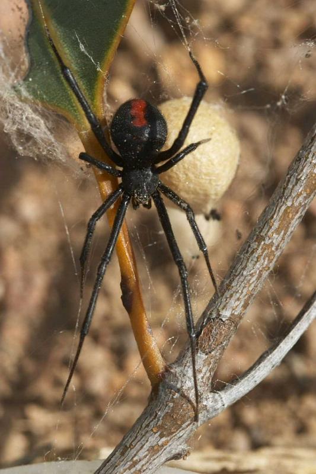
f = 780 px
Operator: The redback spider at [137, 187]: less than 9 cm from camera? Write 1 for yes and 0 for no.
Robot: 0
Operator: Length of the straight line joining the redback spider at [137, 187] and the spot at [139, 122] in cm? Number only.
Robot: 1.0
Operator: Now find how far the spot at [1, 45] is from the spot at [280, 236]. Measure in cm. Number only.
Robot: 6.8
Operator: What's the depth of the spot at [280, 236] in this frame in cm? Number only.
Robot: 9.3
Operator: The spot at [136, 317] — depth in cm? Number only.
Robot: 9.4
